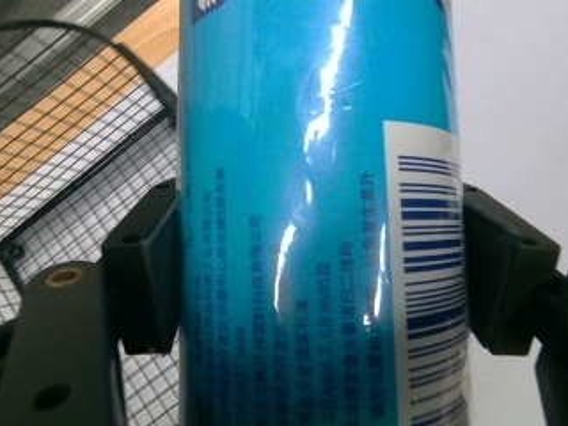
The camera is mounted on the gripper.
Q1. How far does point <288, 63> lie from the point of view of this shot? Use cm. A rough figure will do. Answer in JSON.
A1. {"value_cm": 7}

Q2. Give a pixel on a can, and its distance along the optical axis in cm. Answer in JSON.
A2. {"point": [315, 213], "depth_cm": 7}

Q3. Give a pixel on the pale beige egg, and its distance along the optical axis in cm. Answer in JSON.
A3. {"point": null, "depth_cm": null}

